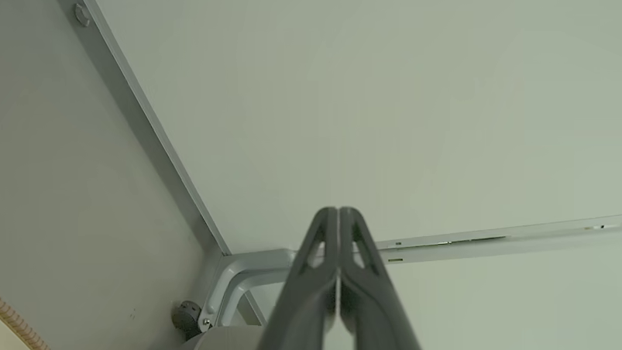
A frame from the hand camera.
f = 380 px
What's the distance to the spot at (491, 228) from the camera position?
about 798 mm
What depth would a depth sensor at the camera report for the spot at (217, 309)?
about 826 mm
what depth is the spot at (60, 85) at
about 611 mm
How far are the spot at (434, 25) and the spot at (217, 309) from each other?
about 697 mm
